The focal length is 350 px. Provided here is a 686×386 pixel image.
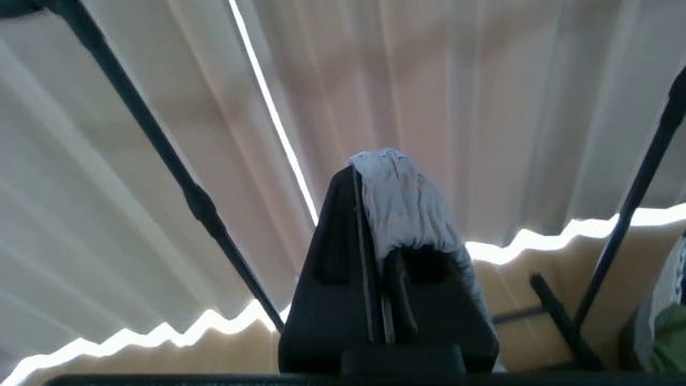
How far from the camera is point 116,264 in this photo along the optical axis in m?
1.039

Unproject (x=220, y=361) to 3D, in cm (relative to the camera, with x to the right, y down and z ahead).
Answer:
(-41.9, 59.0, 121.2)

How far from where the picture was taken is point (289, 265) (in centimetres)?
117.2

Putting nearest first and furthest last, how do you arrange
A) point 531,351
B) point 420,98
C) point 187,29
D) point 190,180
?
point 190,180 < point 187,29 < point 420,98 < point 531,351

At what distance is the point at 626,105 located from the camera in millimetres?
913

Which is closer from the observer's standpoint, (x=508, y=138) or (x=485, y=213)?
(x=508, y=138)

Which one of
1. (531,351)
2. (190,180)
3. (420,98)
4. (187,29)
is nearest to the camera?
(190,180)

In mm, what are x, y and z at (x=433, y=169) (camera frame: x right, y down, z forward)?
(251, -60, 951)

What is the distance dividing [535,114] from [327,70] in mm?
542

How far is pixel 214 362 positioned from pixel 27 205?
29.27 inches

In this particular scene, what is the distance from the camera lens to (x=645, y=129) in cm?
97.3

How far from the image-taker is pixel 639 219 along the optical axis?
4.019 ft

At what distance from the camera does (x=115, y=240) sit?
991 millimetres

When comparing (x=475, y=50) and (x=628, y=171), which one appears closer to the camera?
(x=475, y=50)

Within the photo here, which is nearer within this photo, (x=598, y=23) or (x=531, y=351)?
(x=598, y=23)

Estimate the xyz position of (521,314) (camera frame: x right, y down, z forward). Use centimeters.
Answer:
(56.6, 38.4, 109.3)

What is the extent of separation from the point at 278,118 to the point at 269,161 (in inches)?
4.96

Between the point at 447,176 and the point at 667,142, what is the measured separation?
18.36 inches

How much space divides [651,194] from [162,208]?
1515 mm

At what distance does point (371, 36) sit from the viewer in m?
0.705

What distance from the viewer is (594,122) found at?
939 millimetres

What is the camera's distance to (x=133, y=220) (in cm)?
95.7

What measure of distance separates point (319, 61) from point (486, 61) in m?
0.370
